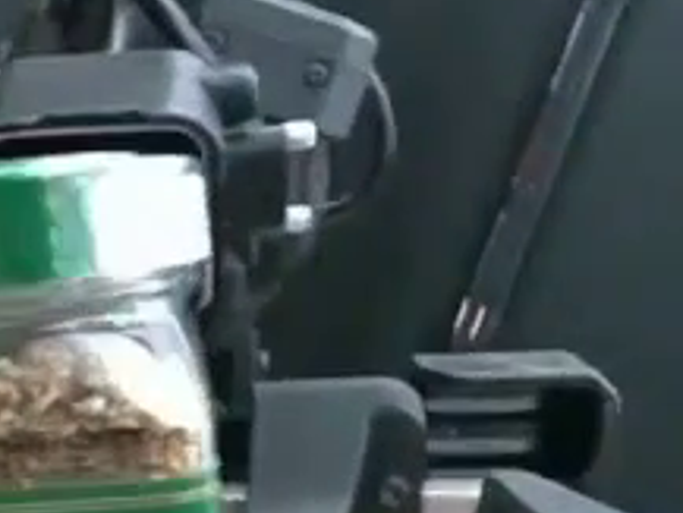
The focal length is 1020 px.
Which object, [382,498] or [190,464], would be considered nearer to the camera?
[190,464]

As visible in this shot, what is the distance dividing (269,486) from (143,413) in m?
0.06

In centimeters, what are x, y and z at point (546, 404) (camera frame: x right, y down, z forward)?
(3.5, 2.7, 19.6)

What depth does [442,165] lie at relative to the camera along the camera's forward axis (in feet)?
3.97

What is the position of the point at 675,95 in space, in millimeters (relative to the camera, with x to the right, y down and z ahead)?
(338, -166, 1209)

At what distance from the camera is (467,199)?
1218mm

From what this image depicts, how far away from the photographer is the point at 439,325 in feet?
4.06

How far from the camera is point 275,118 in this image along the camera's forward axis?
0.26m

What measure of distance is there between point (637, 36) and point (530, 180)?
178 mm

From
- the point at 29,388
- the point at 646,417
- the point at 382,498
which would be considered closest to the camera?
the point at 29,388

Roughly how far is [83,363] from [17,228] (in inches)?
0.64

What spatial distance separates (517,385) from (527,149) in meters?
1.03

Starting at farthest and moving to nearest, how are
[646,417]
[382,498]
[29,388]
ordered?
1. [646,417]
2. [382,498]
3. [29,388]

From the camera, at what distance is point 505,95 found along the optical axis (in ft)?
3.94

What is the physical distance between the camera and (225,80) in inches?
7.96

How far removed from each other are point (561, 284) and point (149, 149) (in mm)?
1100

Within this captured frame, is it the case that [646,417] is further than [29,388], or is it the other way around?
[646,417]

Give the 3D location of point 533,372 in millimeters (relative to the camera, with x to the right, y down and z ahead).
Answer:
(33, 21, 194)

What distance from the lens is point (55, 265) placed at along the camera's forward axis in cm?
10.7

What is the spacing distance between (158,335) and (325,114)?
0.17 metres

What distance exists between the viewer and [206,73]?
0.20 meters

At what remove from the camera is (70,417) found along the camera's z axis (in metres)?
0.10

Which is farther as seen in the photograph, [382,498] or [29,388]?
[382,498]
